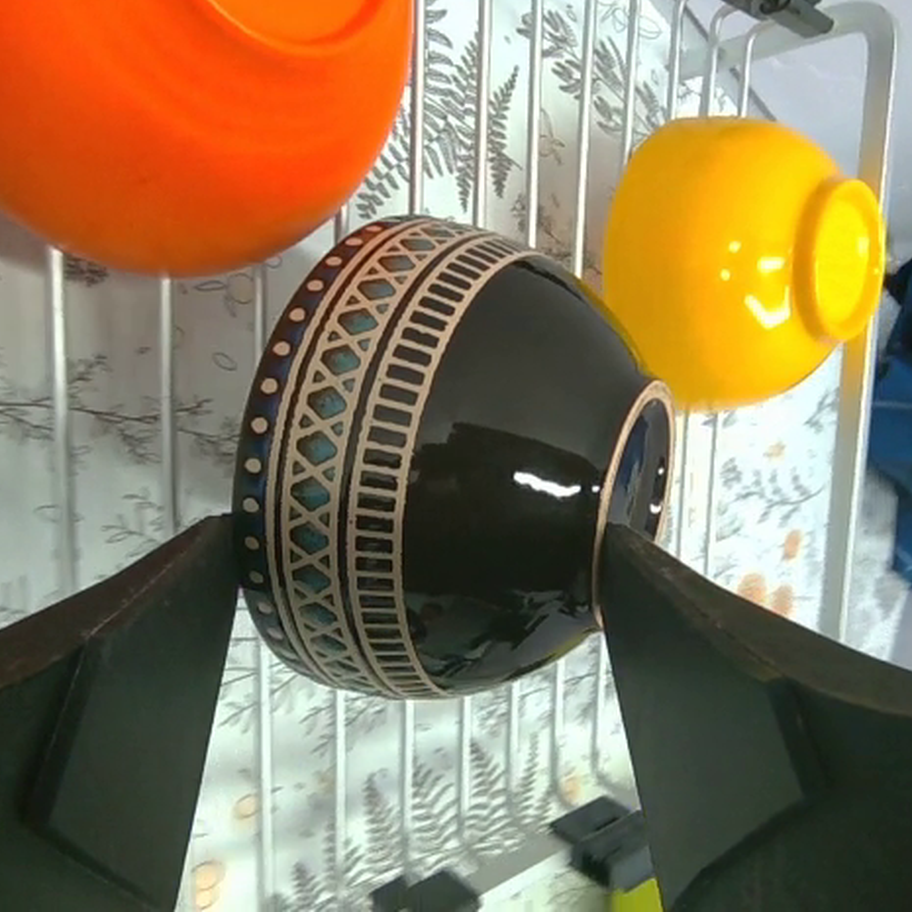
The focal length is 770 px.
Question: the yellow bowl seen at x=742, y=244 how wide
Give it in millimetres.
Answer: 95 mm

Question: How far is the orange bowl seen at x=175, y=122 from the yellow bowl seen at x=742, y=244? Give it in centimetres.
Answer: 17.9 cm

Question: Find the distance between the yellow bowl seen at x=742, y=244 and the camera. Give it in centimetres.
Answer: 23.8 cm

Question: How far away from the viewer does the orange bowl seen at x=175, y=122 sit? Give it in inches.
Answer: 5.0 in

